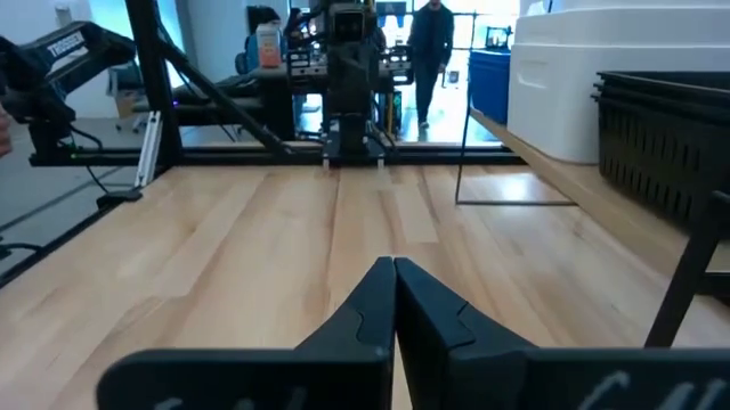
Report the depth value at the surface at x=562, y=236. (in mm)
approximately 481 mm
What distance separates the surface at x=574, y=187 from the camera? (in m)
approximately 0.246 m
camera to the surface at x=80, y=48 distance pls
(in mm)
approximately 664 mm
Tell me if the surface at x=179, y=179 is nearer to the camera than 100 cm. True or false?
true
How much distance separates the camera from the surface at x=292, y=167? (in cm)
approximately 72.9 cm
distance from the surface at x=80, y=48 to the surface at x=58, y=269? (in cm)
approximately 47.3 cm
